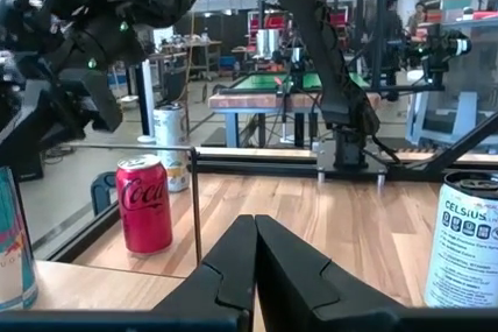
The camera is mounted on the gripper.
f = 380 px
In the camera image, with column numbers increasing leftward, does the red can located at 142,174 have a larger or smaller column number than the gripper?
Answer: Larger
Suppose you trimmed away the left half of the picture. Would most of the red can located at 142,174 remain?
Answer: No
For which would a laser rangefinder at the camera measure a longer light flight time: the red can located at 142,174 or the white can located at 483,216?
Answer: The red can
